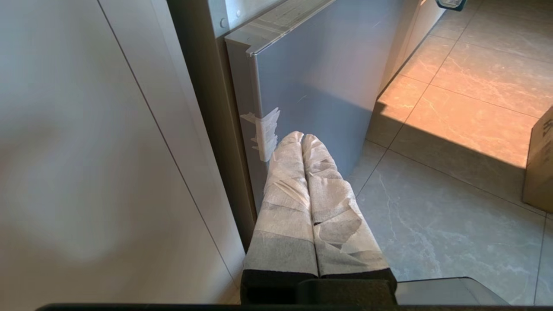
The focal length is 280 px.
<question>From the camera, how far is point <114, 49>?
A. 0.270 metres B. 0.144 metres</question>
<answer>A</answer>
<question>From the camera, how far is point <77, 251>?
A. 0.073 metres B. 0.122 metres C. 0.338 metres D. 0.203 metres</question>
<answer>C</answer>
<question>From the camera, how far is point <194, 144>?
A. 0.200 metres B. 1.960 metres C. 0.917 metres D. 0.429 metres</question>
<answer>D</answer>
